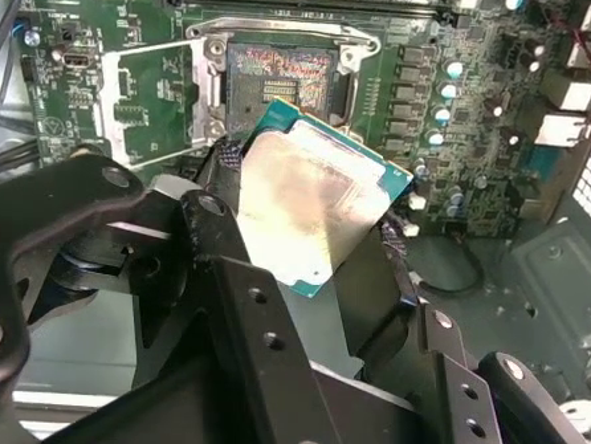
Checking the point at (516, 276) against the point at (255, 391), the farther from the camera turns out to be the point at (516, 276).
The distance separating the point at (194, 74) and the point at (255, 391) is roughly 23.9 cm.
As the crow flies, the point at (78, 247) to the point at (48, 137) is 24.2 cm.
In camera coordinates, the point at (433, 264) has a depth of 33.1 cm.
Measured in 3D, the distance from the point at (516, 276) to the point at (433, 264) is 5.0 cm.
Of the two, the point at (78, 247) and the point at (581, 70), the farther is the point at (581, 70).
